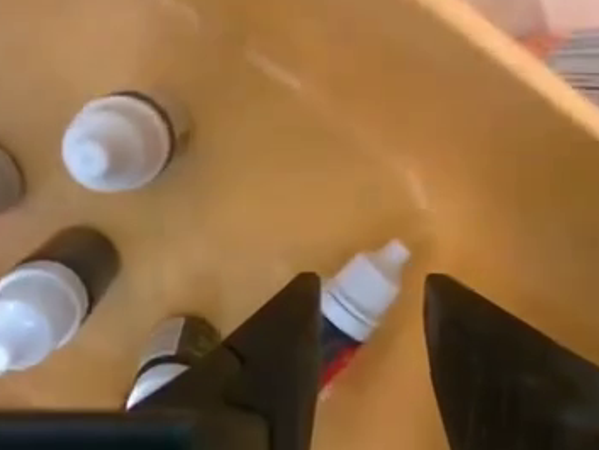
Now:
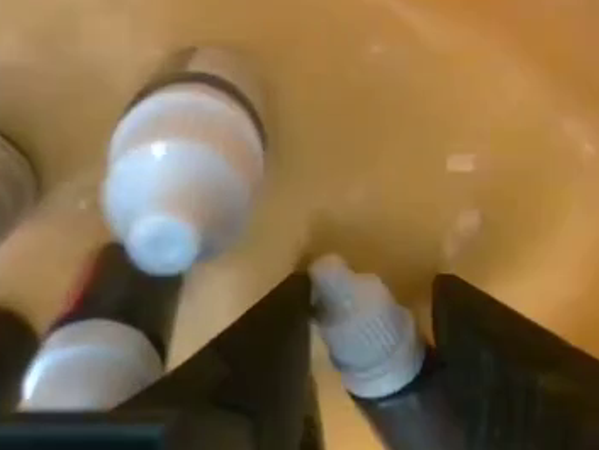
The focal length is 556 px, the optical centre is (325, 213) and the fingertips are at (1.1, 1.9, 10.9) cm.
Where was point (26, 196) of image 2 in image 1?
[15, 189]
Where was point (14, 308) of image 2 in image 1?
out of view
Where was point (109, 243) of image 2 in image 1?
[66, 227]
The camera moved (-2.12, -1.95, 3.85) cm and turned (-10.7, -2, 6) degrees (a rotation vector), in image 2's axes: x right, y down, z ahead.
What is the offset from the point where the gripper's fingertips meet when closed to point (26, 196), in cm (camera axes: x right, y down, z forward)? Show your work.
Match in image 1: (15, 189)
Lens distortion: small
Corrected for the turn = (15, 189) rotated by (10.7, 2, -6) degrees = (28, 117)
Disparity in y = 117 - 196 = -79 px
Pixels from centre = 117 - 213 = -96 px
Depth = (focal length × move down - pixels from centre × move ahead) / disparity = (556 × (-1.95) - (-96) × 3.85) / (-79) = (-1084.2 - (-369.6)) / (-79) = -714.6 / (-79) = 9.0 cm
Right of the camera = (x - centre x) × depth / focal length = (26 - 325) × 9.0 / 556 = -4.8 cm
Down from the camera = (y - centre y) × depth / focal length = (196 - 213) × 9.0 / 556 = -0.3 cm
From the fingertips = (right, down, depth) - fingertips = (-4.8, -0.3, 9.0) - (1.1, 1.9, 10.9) = (-5.9, -2.2, -1.9) cm
Between the fingers? no
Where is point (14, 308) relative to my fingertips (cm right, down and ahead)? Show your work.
Match in image 1: out of view, so can't triangulate
Depth ≈ 10.5 cm
Right of the camera = (x - centre x) × depth / focal length = (14 - 325) × 10.5 / 556 = -5.9 cm
Down from the camera = (y - centre y) × depth / focal length = (308 - 213) × 10.5 / 556 = 1.8 cm
From the fingertips = (right, down, depth) - fingertips = (-5.9, 1.8, 10.5) - (1.1, 1.9, 10.9) = (-7.0, -0.1, -0.4) cm
Between the fingers? no
